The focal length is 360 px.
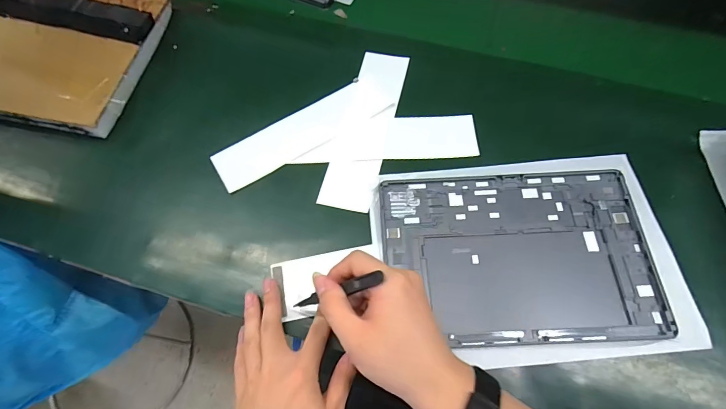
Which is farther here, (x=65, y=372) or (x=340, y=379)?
(x=65, y=372)

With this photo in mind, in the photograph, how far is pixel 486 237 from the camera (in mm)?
365

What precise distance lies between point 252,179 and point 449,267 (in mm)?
231

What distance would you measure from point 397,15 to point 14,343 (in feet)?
2.24

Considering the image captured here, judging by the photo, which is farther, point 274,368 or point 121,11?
point 121,11

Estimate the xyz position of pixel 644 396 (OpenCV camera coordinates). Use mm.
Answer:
(240, 164, 311)

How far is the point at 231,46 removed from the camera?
517 millimetres

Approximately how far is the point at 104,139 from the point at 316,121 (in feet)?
0.83

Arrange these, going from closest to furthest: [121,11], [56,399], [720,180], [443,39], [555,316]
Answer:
[555,316], [720,180], [121,11], [443,39], [56,399]

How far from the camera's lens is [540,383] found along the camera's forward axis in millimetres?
314

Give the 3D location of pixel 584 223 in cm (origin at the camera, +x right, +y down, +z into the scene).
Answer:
(22.4, 1.9, 36.8)

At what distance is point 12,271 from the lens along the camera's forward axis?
1.376 feet

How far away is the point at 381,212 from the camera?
0.38 metres

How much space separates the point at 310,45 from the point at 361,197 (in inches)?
11.14

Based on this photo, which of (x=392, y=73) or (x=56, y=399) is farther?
(x=56, y=399)

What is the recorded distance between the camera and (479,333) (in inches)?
13.00

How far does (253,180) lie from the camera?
400 millimetres

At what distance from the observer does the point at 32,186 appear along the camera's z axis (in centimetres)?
40.1

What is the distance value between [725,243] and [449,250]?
0.938 ft

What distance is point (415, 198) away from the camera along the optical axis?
15.04 inches

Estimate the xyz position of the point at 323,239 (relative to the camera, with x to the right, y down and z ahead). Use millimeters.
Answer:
(-42, 36, 375)

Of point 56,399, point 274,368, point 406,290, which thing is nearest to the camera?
point 406,290

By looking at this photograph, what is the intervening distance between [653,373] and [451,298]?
180mm
